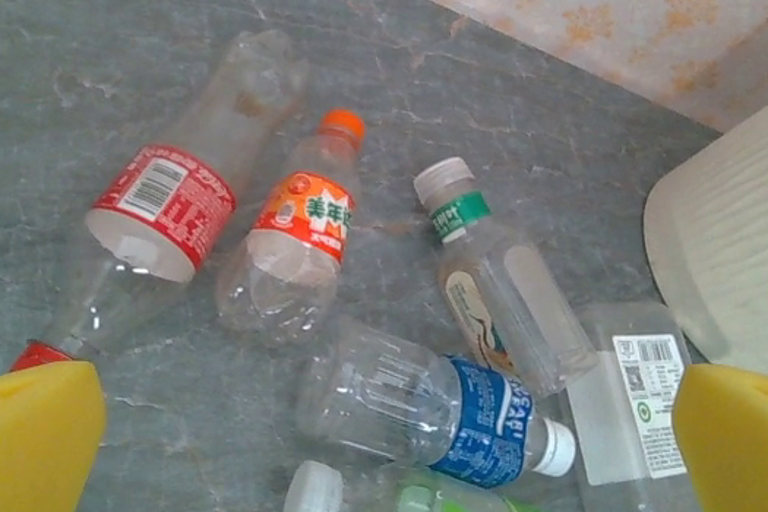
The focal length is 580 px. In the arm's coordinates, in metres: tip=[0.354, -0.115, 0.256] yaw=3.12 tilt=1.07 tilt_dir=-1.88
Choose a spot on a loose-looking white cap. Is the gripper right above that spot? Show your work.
Loose-looking white cap: at (315, 495)
Spot straight below the gripper: (169, 482)
Error right in the image ≈ 0.060 m
Error up in the image ≈ -0.006 m
Image right, in the arm's axes = (cos(yaw), sin(yaw)) = (cos(3.12), sin(3.12)) = (-1.000, 0.022)
Image up, in the arm's axes = (-sin(yaw), cos(yaw)) = (-0.022, -1.000)
Move = error right × image right + error up × image up = 0.060 × (-1.000, 0.022) + (-0.006) × (-0.022, -1.000) = (-0.060, 0.007) m
Target = tip + move = (0.354, -0.115) + (-0.060, 0.007) = (0.294, -0.108) m
Length of the move = √((-0.060)² + 0.007²) = 0.060 m
Lined up (within 0.02 m)? 0.060 ≥ 0.02, so no
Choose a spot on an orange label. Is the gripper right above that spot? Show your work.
Orange label: at (307, 206)
Spot straight below the gripper: (169, 482)
Error right in the image ≈ 0.041 m
Error up in the image ≈ 0.134 m
Image right, in the arm's axes = (cos(yaw), sin(yaw)) = (cos(3.12), sin(3.12)) = (-1.000, 0.022)
Image up, in the arm's axes = (-sin(yaw), cos(yaw)) = (-0.022, -1.000)
Move = error right × image right + error up × image up = 0.041 × (-1.000, 0.022) + 0.134 × (-0.022, -1.000) = (-0.044, -0.133) m
Target = tip + move = (0.354, -0.115) + (-0.044, -0.133) = (0.310, -0.248) m
Length of the move = √((-0.044)² + (-0.133)²) = 0.140 m
Lined up (within 0.02 m)? 0.140 ≥ 0.02, so no
